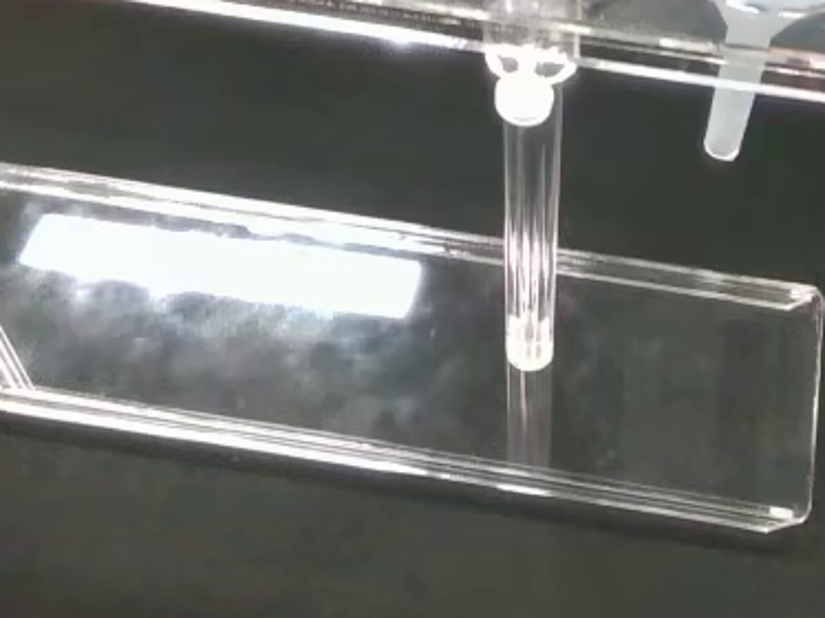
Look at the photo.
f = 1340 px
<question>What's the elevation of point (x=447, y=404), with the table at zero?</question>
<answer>0 centimetres.</answer>
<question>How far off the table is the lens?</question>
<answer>38 centimetres.</answer>
